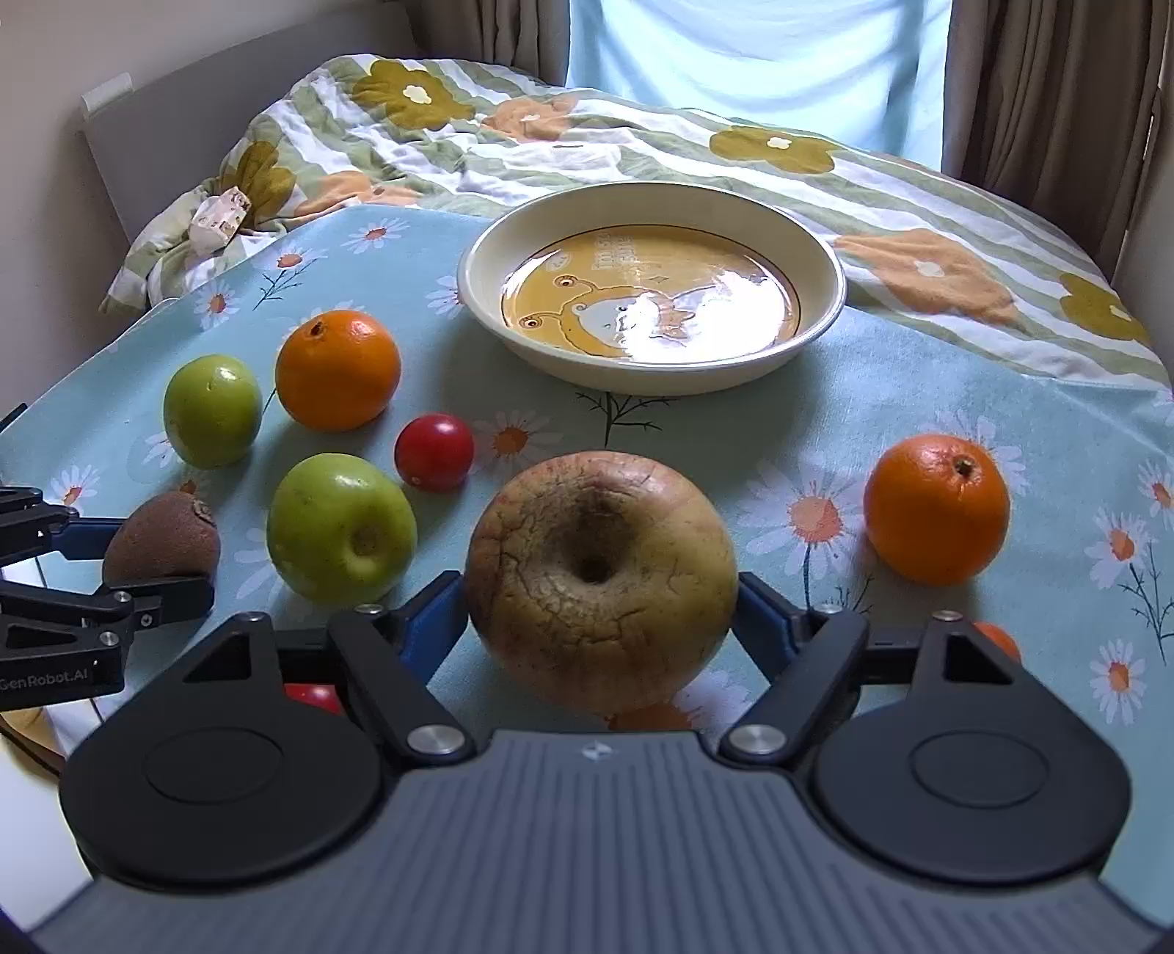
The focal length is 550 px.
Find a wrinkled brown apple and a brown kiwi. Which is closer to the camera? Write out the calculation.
Wrinkled brown apple: at (601, 571), depth ≈ 11.7 cm
Brown kiwi: at (169, 538), depth ≈ 16.5 cm
Depths: 11.7 < 16.5
Closer: wrinkled brown apple
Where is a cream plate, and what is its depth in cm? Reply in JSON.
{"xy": [658, 289], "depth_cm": 29.5}
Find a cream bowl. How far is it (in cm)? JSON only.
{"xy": [556, 216], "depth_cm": 32.8}
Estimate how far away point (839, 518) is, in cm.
19.9
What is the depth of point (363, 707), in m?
0.069
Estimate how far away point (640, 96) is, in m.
1.419
